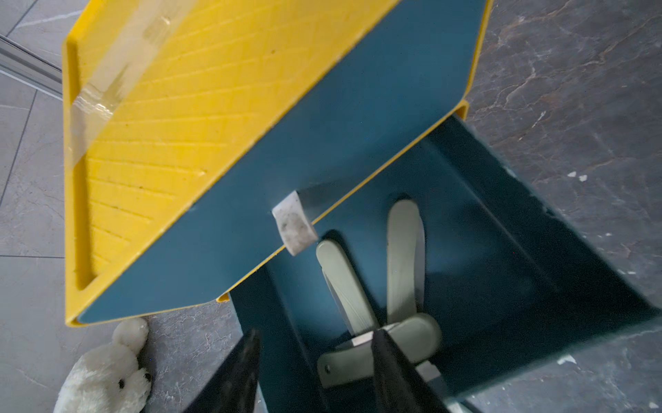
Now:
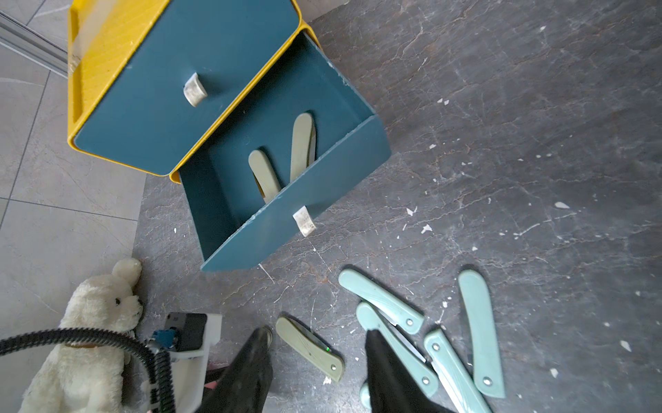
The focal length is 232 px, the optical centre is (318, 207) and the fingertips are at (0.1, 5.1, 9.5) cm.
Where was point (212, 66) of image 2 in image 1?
[319, 177]
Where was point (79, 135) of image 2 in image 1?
[86, 311]
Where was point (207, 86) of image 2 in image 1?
[306, 202]
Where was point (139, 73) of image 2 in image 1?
[204, 213]
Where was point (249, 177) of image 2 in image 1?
[316, 273]
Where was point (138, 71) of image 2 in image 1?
[202, 211]
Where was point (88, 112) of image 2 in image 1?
[106, 284]
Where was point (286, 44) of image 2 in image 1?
[428, 131]
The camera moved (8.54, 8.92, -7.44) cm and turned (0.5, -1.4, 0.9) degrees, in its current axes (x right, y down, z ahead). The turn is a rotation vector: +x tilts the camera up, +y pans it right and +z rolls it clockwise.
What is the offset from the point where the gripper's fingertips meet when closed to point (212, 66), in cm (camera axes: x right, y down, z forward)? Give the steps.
Same point in image 1: (319, 177)
Lens distortion: small
Without the rotation = (319, 177) rotated by (-0.5, 1.4, -0.9) degrees = (324, 179)
Disparity in y = 179 - 66 = 113 px
Pixels from centre = 179 - 207 = -28 px
Depth = (focal length · move down - pixels from centre · move ahead) / disparity = (232 · 8.92 - (-28) · (-7.44)) / 113 = (2069.44 - 208.32) / 113 = 1861.12 / 113 = 16.5 cm
Right of the camera ≈ -7.5 cm
Down from the camera ≈ -9.3 cm
Offset = (right, down, depth) - fingertips = (-7.5, -9.3, 16.5) - (0.1, 5.1, 9.5) = (-7.6, -14.4, 7.0) cm
Between the fingers? no
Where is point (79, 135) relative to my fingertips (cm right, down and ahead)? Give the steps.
Same point in image 1: (86, 311)
Lens distortion: small
Without the rotation = (86, 311) rotated by (-0.5, 1.4, -0.9) degrees = (98, 314)
Disparity in y = 314 - 135 = 179 px
Pixels from centre = 314 - 207 = 107 px
Depth = (focal length · move down - pixels from centre · move ahead) / disparity = (232 · 8.92 - 107 · (-7.44)) / 179 = (2069.44 - (-796.08)) / 179 = 2865.52 / 179 = 16.0 cm
Right of the camera ≈ -16.5 cm
Down from the camera ≈ -4.7 cm
Offset = (right, down, depth) - fingertips = (-16.5, -4.7, 16.0) - (0.1, 5.1, 9.5) = (-16.6, -9.8, 6.5) cm
Between the fingers? no
